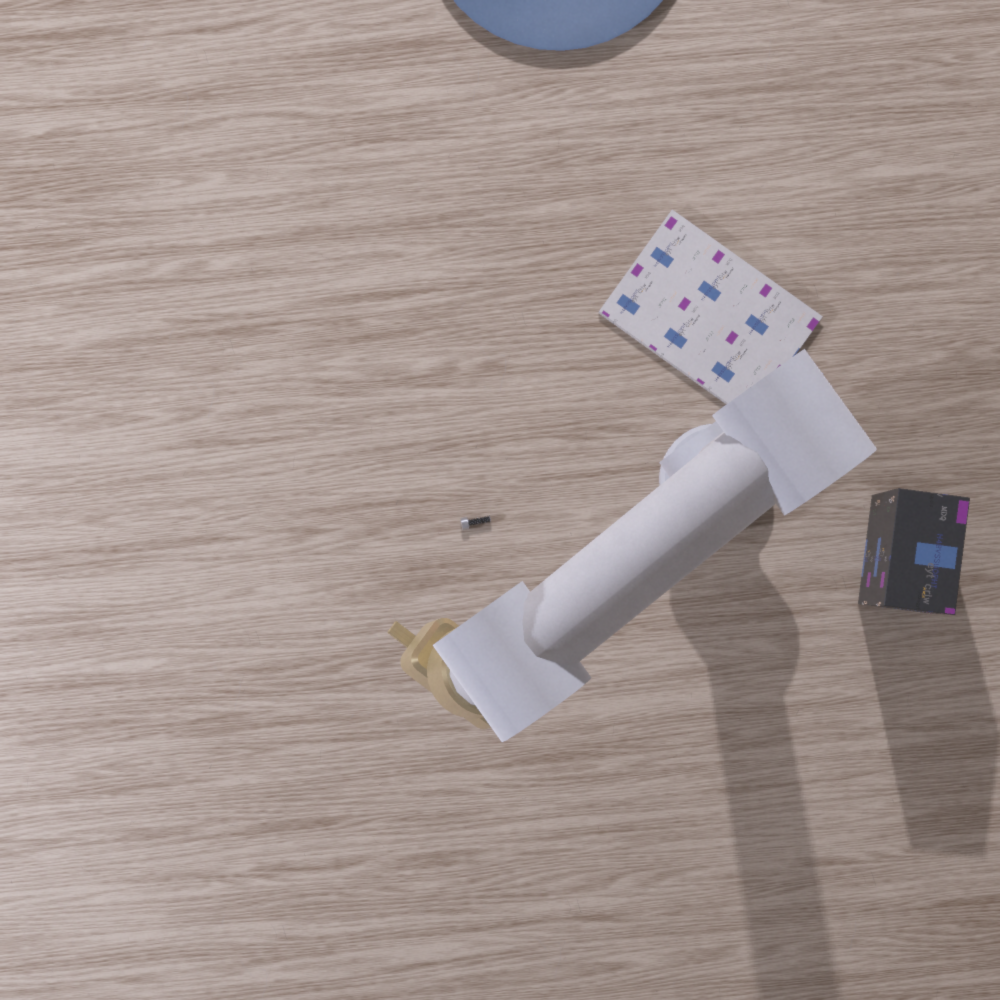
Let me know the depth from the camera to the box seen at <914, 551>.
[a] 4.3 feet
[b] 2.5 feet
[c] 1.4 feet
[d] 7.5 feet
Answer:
d
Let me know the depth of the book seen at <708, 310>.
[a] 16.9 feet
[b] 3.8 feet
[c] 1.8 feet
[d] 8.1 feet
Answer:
d
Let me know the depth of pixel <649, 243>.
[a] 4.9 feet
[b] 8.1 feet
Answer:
b
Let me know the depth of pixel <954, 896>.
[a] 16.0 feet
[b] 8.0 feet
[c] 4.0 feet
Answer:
b
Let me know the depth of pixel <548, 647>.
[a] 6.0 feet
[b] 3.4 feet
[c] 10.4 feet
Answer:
a
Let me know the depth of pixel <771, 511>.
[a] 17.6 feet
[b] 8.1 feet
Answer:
b
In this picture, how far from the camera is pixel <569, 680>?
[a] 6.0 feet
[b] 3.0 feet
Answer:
a
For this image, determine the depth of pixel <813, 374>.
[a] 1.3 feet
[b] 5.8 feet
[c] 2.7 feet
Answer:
b
